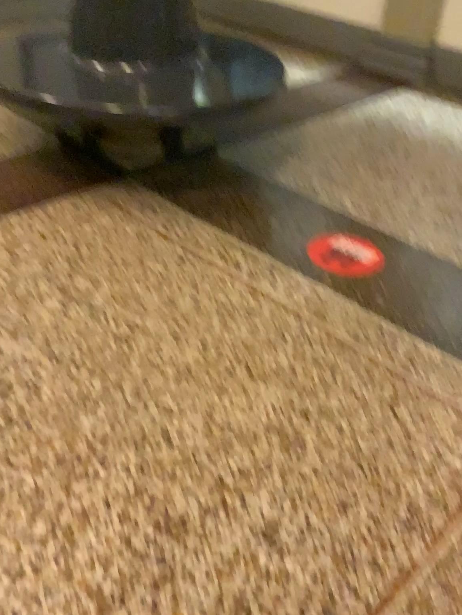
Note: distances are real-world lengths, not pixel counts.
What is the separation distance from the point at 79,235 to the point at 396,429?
4.66 ft

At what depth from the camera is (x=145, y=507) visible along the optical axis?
1483 mm

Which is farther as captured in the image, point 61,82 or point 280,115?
point 280,115

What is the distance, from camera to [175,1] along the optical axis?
264 centimetres

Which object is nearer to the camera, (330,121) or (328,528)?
(328,528)

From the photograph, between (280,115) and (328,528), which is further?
(280,115)

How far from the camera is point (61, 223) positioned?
2.55m

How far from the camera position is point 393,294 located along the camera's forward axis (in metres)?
2.26

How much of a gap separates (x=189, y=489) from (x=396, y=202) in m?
1.85

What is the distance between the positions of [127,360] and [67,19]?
7.72 feet

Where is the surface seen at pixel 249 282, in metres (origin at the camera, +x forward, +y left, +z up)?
(2.29, -0.07, 0.09)

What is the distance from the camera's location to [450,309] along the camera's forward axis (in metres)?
2.20

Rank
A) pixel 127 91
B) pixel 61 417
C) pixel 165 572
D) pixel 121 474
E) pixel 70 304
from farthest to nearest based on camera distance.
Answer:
pixel 127 91, pixel 70 304, pixel 61 417, pixel 121 474, pixel 165 572

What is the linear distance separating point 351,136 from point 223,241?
4.77 feet

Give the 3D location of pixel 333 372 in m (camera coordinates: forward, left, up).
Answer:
(1.91, -0.31, -0.20)

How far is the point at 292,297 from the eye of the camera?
7.28 feet

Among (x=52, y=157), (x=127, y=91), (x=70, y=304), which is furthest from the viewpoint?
(x=52, y=157)

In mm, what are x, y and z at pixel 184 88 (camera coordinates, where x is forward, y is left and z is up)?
(2600, 190, 892)

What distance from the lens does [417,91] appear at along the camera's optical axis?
433 centimetres

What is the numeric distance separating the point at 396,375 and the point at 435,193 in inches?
55.2

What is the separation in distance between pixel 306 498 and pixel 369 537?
0.17 meters

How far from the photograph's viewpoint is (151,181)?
9.56 feet

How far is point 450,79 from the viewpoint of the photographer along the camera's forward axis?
4.29 meters
